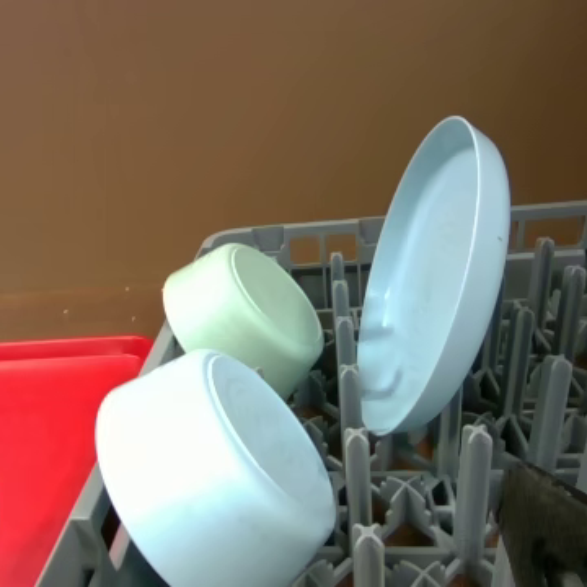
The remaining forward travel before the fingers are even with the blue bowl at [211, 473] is 7.1 cm.
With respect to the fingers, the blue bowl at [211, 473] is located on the left.
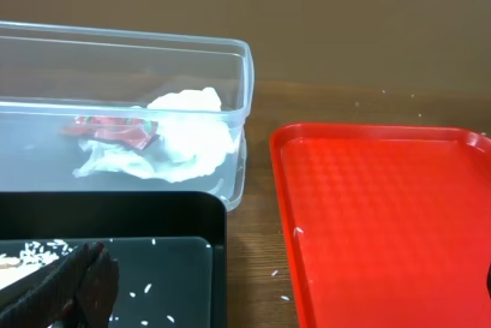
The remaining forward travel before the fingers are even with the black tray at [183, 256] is 15.5 cm.
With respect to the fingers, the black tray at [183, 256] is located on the left.
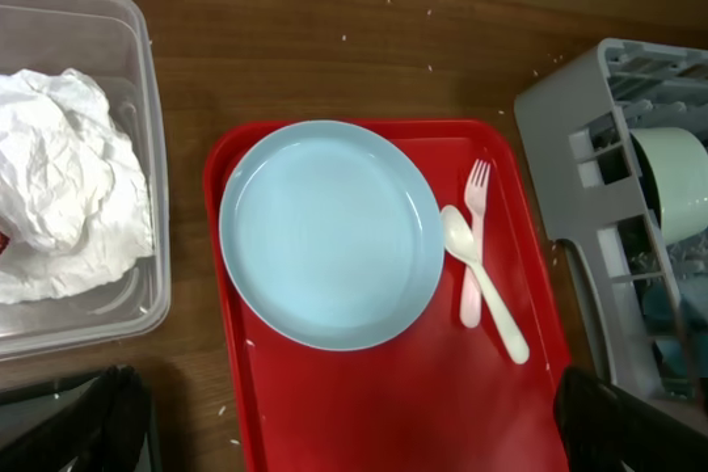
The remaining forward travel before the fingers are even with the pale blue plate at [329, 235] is 24.4 cm.
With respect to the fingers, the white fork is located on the right.
